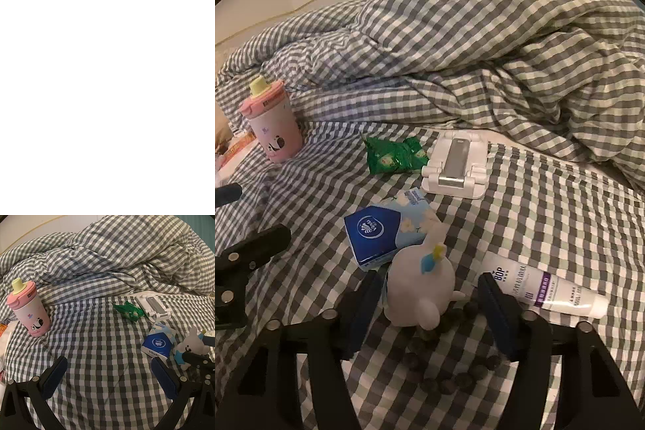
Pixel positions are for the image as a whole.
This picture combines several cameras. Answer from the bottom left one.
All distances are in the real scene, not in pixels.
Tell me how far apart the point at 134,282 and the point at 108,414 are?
1.066 feet

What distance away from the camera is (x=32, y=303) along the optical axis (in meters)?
0.181

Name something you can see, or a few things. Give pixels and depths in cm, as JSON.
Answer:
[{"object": "pink panda cup", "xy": [30, 312], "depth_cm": 18.4}]

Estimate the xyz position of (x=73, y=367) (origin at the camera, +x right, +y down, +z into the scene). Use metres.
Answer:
(-0.062, 0.080, 0.162)

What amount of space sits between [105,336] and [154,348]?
9.9cm

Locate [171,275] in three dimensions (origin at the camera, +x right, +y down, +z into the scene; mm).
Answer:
(212, -159, 267)

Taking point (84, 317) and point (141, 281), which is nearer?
point (84, 317)

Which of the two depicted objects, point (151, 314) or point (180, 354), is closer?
point (180, 354)

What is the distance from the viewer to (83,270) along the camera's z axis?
0.788 feet

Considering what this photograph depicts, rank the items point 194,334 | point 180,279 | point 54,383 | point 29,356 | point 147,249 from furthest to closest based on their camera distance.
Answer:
point 180,279
point 147,249
point 29,356
point 194,334
point 54,383

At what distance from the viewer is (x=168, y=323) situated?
0.211m

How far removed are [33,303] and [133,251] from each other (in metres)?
0.283

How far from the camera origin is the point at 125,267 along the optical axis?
256 millimetres

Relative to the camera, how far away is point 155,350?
0.152 metres

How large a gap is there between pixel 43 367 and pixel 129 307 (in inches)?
8.90

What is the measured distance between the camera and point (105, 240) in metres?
0.194

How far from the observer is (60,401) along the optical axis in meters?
0.118

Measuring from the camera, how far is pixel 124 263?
0.245 meters
